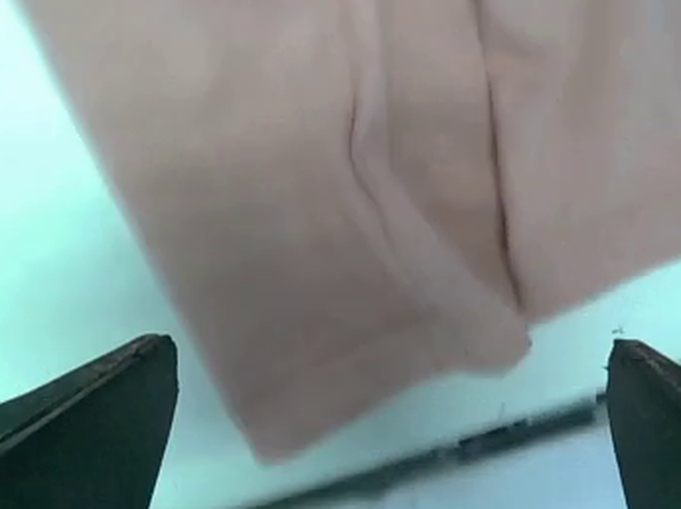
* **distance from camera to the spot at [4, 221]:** 24.3 centimeters.
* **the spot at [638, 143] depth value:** 25.6 centimeters.
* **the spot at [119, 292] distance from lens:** 25.5 centimeters.
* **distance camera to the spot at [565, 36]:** 24.0 centimeters.
